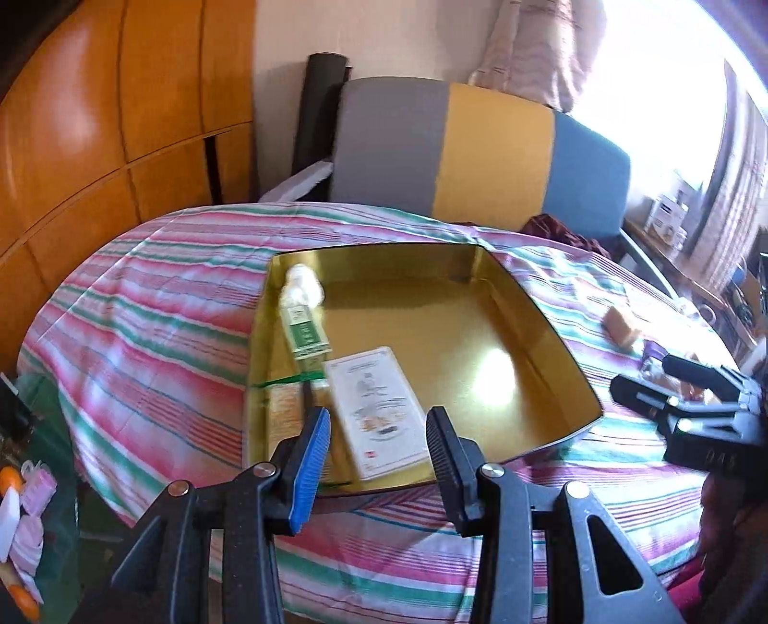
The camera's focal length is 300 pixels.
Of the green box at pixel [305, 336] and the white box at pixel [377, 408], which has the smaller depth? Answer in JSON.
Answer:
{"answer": "white box"}
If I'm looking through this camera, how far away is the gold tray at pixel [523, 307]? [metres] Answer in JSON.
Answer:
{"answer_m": 0.30}
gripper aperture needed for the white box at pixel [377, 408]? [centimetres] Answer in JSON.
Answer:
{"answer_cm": 5}
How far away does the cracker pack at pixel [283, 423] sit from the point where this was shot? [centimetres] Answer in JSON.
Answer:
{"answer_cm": 21}
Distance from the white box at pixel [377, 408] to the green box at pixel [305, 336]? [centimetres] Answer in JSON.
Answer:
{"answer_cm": 11}
